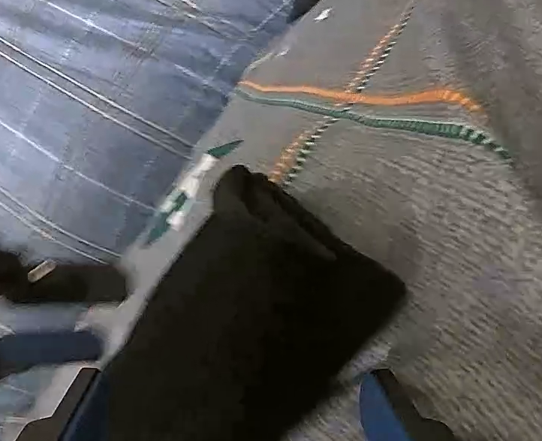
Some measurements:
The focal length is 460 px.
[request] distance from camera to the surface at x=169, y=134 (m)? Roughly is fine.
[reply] 0.50 m
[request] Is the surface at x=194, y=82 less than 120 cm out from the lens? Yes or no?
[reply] yes
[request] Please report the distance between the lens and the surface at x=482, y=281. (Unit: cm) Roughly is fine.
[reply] 10 cm
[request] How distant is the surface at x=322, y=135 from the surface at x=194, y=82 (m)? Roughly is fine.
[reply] 0.33 m
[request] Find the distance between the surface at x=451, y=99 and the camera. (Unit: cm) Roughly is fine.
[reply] 14 cm
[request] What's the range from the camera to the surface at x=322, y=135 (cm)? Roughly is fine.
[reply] 20 cm
